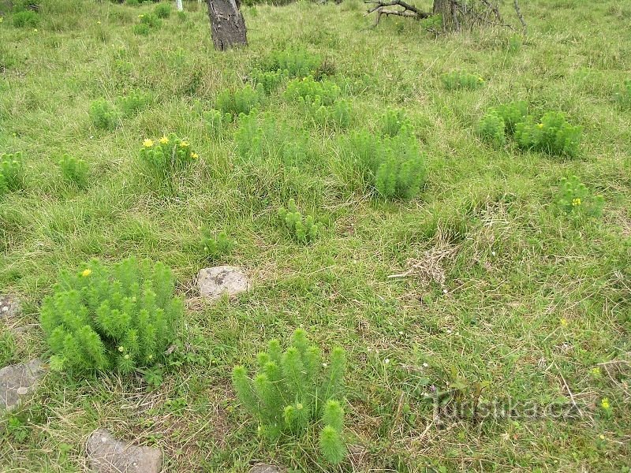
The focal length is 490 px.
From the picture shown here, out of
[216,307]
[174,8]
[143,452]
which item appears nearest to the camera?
[143,452]

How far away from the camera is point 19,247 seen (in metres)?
3.54

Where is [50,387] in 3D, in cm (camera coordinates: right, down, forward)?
(-138, 79, 258)

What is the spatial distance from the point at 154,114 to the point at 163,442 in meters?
3.67

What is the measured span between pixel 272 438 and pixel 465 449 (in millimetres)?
898

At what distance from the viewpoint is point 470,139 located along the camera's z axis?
4.58m

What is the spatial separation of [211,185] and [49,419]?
2.11 m

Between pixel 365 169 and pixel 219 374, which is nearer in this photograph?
pixel 219 374

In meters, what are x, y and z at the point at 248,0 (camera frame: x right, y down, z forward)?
(-1.80, -6.30, 13.19)

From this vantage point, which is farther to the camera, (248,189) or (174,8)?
(174,8)

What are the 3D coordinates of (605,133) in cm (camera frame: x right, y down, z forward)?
(271, -96, 463)

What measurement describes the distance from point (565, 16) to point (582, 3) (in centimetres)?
117

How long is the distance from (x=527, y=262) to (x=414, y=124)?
2.11m

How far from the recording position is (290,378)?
7.52 ft

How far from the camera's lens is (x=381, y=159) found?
3939mm

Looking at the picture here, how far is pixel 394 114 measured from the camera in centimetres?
455

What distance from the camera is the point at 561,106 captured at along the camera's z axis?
5078 millimetres

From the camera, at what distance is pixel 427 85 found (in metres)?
5.91

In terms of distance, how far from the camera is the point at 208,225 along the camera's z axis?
371cm

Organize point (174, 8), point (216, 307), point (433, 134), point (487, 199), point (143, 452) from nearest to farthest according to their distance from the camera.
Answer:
point (143, 452)
point (216, 307)
point (487, 199)
point (433, 134)
point (174, 8)

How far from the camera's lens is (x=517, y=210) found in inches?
143

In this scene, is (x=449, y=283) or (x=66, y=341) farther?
(x=449, y=283)

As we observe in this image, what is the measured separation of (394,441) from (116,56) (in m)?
6.99
